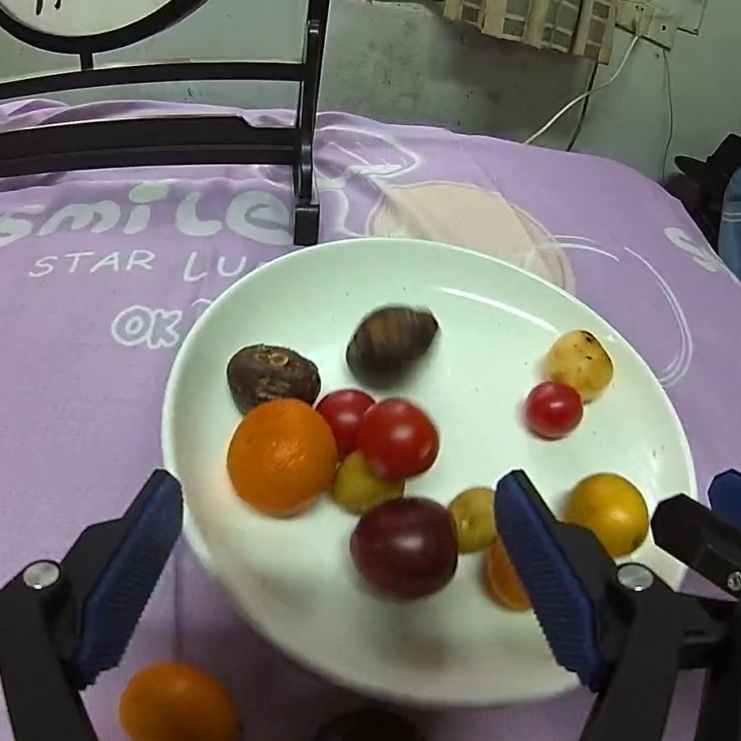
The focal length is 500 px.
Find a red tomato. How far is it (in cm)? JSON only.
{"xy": [397, 435], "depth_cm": 17.9}
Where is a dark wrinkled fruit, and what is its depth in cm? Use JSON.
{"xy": [262, 372], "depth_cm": 21.5}
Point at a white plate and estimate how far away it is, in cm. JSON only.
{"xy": [451, 647], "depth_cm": 15.8}
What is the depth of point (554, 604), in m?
0.08
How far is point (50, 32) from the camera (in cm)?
27.5
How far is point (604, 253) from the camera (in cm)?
35.8
